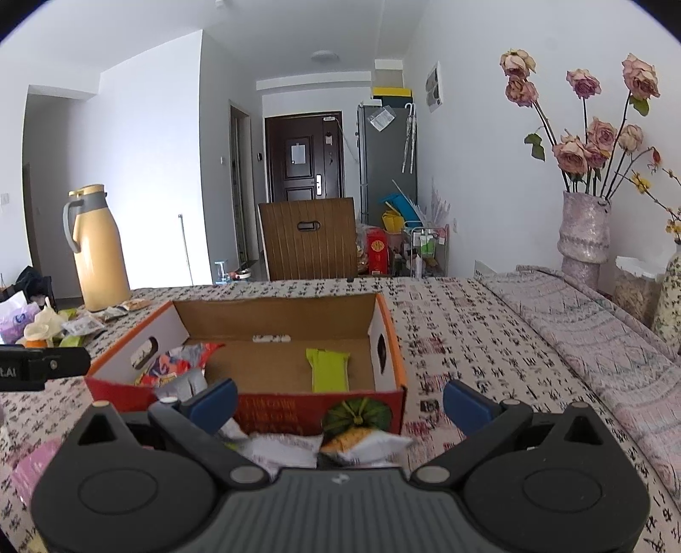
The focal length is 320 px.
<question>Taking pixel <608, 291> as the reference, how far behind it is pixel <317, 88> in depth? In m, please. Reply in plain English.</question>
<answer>The additional distance from the camera to pixel <317, 88>, beyond pixel <608, 291>, is 3.34 metres.</answer>
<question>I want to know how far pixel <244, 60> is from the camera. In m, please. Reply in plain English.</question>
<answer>The range from the camera to pixel <244, 60> is 2.87 metres.</answer>
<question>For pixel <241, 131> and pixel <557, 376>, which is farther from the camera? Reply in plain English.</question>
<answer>Of pixel <241, 131> and pixel <557, 376>, the one farther from the camera is pixel <241, 131>.</answer>
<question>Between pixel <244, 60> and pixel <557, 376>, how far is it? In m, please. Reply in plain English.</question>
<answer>The distance separating pixel <557, 376> and pixel <244, 60> is roughly 4.28 metres.</answer>
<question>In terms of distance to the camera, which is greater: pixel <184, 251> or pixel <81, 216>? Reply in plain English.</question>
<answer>In this photo, of pixel <184, 251> and pixel <81, 216>, the more distant one is pixel <184, 251>.</answer>
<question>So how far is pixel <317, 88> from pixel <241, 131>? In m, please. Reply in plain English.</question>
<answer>The distance of pixel <317, 88> from pixel <241, 131> is about 1.38 metres.</answer>
